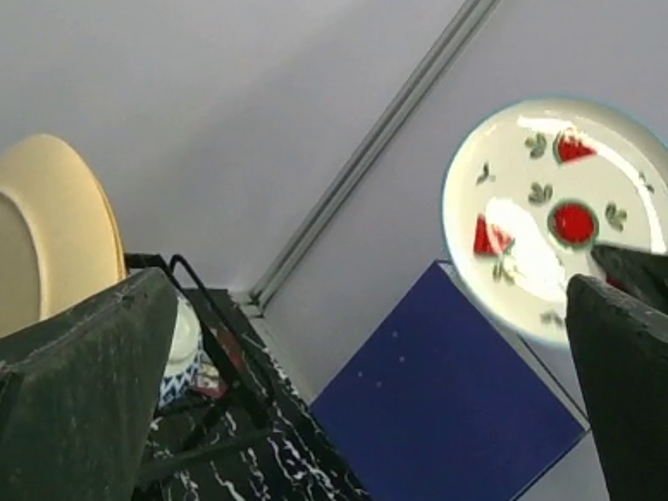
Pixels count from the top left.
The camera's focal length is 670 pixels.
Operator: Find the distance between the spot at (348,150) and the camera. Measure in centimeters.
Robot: Roughly 105.3 centimeters
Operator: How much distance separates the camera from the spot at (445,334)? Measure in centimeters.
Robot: Roughly 89.2 centimeters
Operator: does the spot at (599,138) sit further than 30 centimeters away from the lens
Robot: Yes
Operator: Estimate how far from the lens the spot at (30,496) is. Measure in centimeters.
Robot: Roughly 9.2 centimeters
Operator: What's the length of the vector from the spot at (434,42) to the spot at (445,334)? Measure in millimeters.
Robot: Roughly 430 millimeters
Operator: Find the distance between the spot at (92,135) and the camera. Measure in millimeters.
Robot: Roughly 743 millimeters
